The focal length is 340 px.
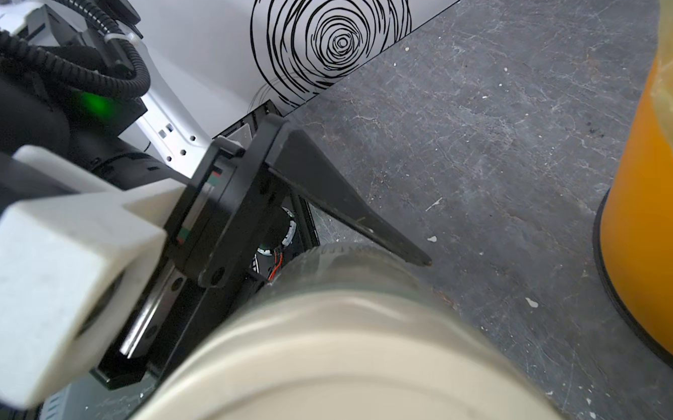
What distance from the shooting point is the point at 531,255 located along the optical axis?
0.346 m

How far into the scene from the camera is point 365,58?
69.2 centimetres

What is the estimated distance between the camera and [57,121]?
145 mm

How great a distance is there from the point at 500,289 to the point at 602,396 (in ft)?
0.348

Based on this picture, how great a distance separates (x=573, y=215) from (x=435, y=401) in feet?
1.210

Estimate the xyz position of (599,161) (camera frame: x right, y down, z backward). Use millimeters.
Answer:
(285, -49, -356)

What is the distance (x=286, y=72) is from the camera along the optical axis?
66.7 cm

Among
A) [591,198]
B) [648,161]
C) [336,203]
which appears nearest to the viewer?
[336,203]

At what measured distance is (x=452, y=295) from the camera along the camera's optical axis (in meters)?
0.363

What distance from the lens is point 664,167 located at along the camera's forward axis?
6.92 inches

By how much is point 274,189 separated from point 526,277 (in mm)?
294

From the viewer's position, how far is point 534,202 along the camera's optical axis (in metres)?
0.368

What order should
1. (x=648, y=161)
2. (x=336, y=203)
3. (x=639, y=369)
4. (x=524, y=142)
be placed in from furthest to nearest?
1. (x=524, y=142)
2. (x=639, y=369)
3. (x=648, y=161)
4. (x=336, y=203)

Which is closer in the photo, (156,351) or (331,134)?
(156,351)

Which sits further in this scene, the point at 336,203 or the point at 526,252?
the point at 526,252

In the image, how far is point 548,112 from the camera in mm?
409

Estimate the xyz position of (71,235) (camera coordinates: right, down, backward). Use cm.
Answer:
(-4.8, 0.4, -6.3)

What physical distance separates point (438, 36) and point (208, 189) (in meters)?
0.554

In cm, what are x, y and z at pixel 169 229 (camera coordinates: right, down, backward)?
(-6.7, 0.7, -13.8)

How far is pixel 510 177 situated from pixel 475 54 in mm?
220

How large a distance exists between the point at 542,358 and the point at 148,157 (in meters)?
0.343

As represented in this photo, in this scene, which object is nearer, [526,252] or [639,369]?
[639,369]

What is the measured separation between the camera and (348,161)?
522 millimetres
